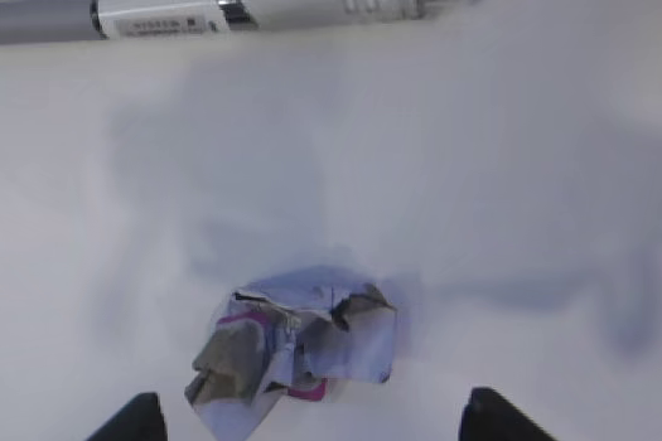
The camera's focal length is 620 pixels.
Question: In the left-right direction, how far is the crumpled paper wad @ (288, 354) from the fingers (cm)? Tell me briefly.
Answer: Maybe 0.4 cm to the left.

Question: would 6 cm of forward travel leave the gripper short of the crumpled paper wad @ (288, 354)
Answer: no

